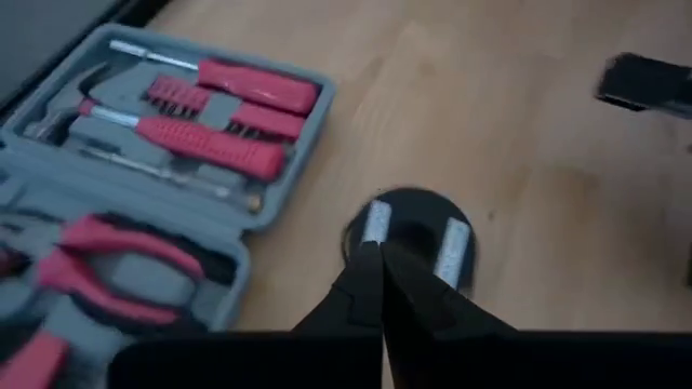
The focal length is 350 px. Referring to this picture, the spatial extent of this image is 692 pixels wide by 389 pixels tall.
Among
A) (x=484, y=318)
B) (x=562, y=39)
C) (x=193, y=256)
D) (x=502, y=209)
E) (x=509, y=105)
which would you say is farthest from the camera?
(x=562, y=39)

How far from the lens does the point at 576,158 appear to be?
244 millimetres

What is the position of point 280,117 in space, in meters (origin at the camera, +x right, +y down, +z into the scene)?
(-0.046, -0.055, 0.238)

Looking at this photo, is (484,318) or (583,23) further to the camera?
(583,23)

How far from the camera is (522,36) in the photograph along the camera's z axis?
30.3 cm

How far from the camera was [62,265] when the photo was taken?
0.189 metres

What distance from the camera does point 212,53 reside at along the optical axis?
260 millimetres

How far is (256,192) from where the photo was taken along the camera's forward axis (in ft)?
0.694

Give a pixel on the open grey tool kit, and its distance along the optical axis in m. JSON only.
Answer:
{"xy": [163, 142], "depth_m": 0.230}

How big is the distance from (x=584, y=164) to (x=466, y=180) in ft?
0.280

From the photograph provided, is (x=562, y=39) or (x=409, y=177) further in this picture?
(x=562, y=39)

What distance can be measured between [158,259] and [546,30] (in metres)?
0.354

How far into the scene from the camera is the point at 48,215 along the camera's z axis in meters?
0.209

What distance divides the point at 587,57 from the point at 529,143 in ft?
0.365

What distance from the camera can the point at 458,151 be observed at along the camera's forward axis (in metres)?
0.248

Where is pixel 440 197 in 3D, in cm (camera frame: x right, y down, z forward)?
(6.1, 0.0, 23.1)

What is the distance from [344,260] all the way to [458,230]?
7.4 cm

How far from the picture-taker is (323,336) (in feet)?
0.117
